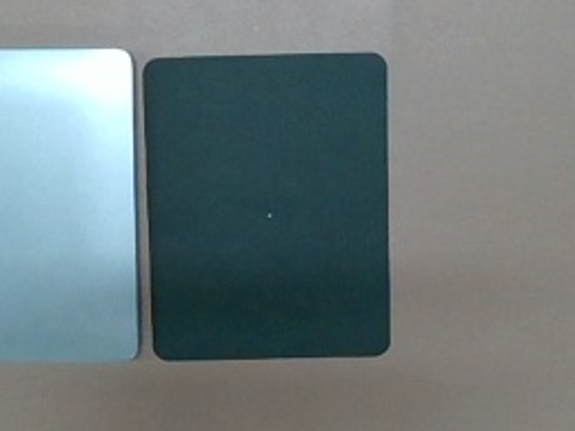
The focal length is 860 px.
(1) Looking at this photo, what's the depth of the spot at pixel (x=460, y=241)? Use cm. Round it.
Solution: 59 cm
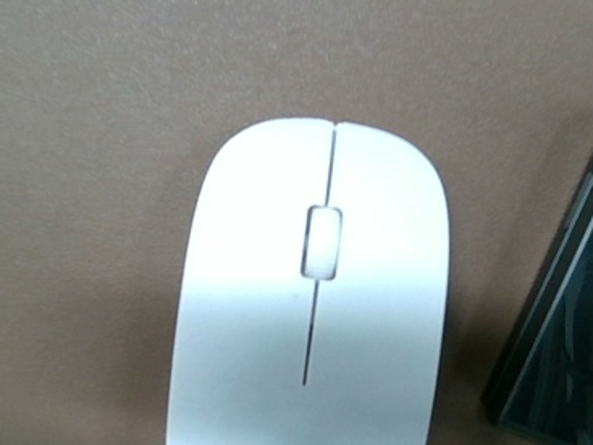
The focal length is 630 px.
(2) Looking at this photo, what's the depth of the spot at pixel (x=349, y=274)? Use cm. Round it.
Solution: 13 cm
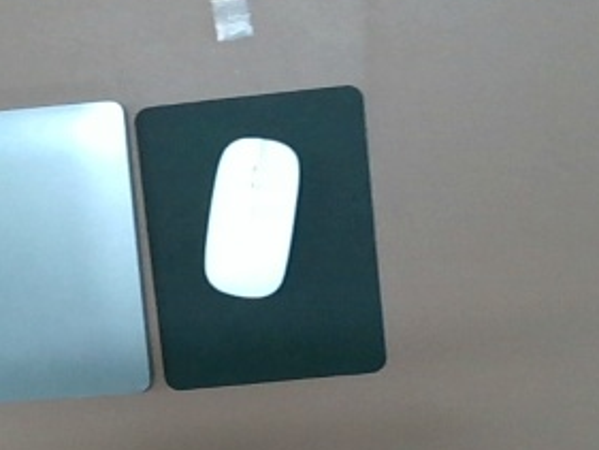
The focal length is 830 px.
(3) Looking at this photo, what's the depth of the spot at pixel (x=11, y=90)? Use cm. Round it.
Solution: 58 cm
